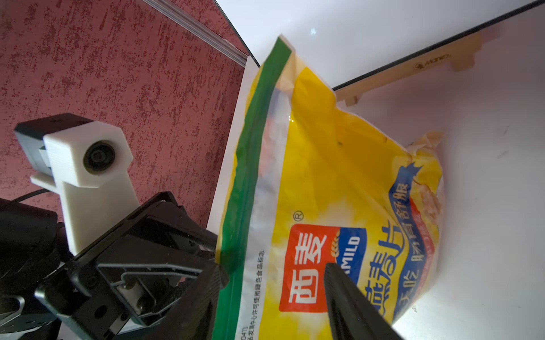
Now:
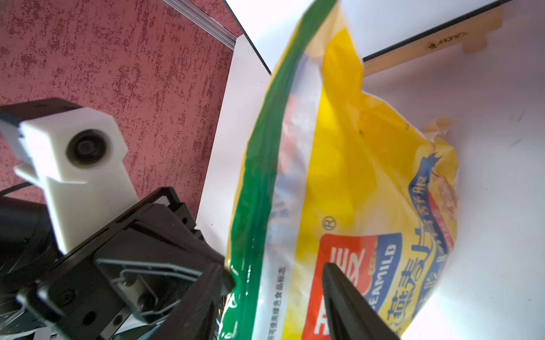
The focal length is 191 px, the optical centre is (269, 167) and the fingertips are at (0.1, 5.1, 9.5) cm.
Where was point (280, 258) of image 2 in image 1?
[259, 243]
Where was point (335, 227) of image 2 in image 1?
[302, 219]
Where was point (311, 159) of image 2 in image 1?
[283, 166]
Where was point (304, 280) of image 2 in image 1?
[278, 259]
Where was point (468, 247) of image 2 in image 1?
[458, 254]
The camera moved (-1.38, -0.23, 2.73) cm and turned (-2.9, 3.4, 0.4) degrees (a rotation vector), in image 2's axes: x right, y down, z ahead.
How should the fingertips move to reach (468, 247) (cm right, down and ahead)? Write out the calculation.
In image 1: (458, 254)
Lens distortion: small
With the camera's turn undone = (458, 254) rotated by (2.9, -3.4, -0.4) degrees = (434, 237)
Shift in x = 434 - 468 = -34 px
Pixels from centre = 434 - 269 = 165 px
Depth = (focal length * move right - pixels from centre * move ahead) / shift = (191 * (-1.38) - 165 * 2.73) / (-34) = (-263.58 - 450.45) / (-34) = -714.03 / (-34) = 21.0 cm
Right of the camera ≈ 21.9 cm
Down from the camera ≈ 8.3 cm
Offset = (right, down, depth) - fingertips = (21.9, 8.3, 21.0) - (0.1, 5.1, 9.5) = (21.8, 3.2, 11.5) cm
Between the fingers? no
